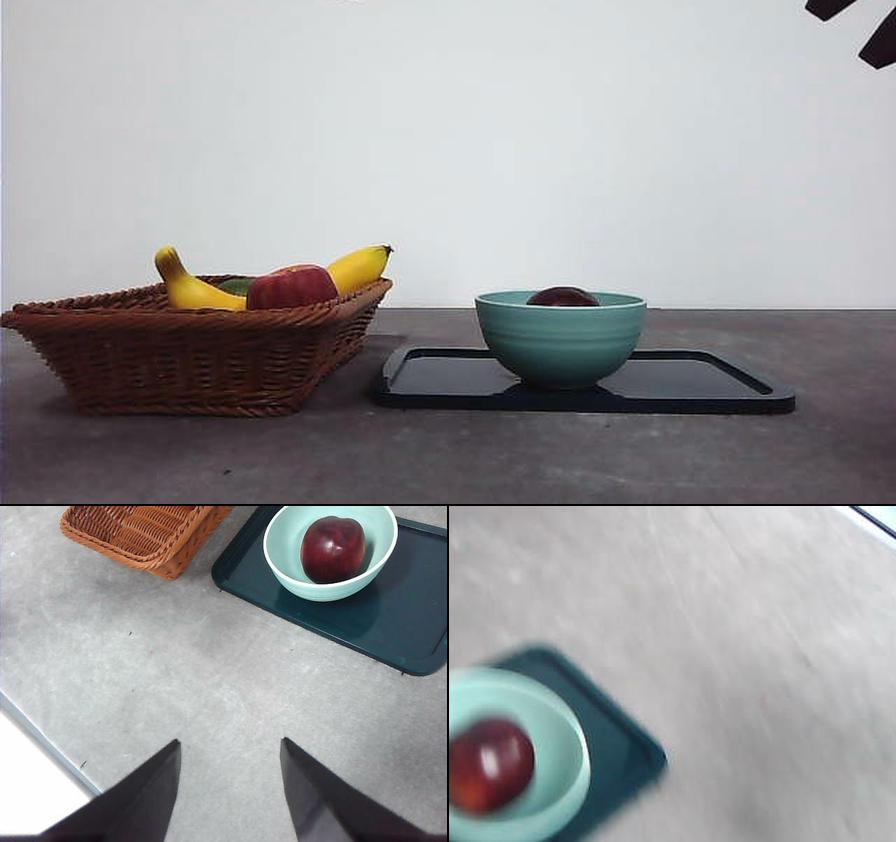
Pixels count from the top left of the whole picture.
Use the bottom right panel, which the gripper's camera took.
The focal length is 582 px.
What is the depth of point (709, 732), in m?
0.507
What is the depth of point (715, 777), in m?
0.477
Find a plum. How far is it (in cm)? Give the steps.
Position in the image: (486, 763)
Edge pixels: (463, 731), (510, 801)
Size in pixels = √((510 - 463)² + (801 - 731)²) = 84 px
Physical size ≈ 5.2 cm
Depth = focal length × physical size / size in pixels = 582 × 5.2 / 84 = 36.0 cm
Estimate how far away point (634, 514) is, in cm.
71.1
